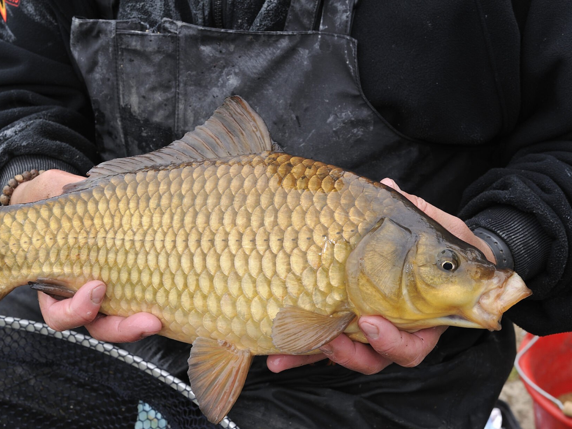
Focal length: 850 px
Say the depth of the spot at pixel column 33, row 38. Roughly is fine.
Maybe 81 cm.
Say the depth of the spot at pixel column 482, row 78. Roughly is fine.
Maybe 67 cm.
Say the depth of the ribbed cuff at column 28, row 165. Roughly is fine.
Maybe 76 cm.
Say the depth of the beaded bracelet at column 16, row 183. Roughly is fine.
Maybe 74 cm.
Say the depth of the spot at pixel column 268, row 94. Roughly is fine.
Maybe 69 cm.
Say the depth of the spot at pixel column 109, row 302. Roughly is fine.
Maybe 61 cm.
